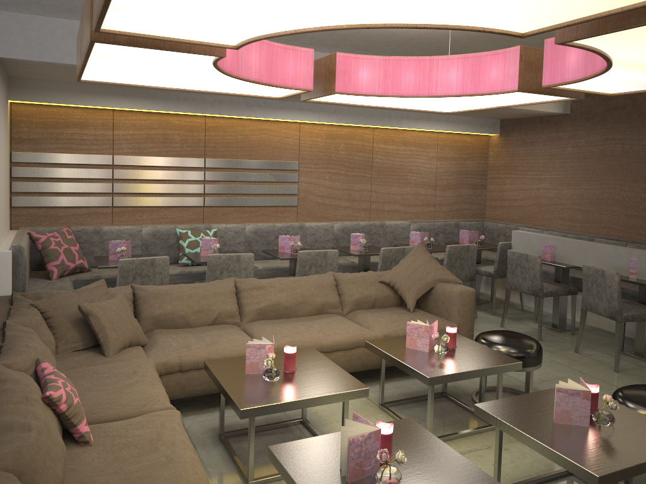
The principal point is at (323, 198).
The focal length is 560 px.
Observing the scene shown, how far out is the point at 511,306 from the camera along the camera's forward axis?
620cm

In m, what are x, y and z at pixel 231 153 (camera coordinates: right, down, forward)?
(-0.98, -0.48, 5.96)

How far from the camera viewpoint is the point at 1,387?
6.52 feet

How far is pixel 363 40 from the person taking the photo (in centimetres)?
444

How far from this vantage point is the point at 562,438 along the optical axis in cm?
228

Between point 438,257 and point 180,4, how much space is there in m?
5.55

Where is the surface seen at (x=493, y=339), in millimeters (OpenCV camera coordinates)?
(1077, 892, 3521)

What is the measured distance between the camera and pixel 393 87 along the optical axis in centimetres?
314

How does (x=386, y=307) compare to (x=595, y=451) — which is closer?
(x=595, y=451)

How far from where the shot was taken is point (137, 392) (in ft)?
8.63

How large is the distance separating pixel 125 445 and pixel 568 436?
1.78 metres

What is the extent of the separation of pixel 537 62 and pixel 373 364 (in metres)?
2.18

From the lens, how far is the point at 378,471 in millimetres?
1911

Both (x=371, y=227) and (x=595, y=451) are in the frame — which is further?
(x=371, y=227)

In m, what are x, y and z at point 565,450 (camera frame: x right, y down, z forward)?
(0.95, 0.99, 2.19)

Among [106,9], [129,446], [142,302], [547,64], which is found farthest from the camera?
[142,302]

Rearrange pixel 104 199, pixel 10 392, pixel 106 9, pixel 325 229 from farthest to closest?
pixel 325 229 → pixel 104 199 → pixel 10 392 → pixel 106 9

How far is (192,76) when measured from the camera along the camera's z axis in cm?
269

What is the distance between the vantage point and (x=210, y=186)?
19.3 ft

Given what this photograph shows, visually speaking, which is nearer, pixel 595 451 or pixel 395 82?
pixel 595 451

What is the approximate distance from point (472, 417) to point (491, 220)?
4226mm

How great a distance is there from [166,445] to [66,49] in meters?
3.05

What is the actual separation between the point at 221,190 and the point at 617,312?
3838mm
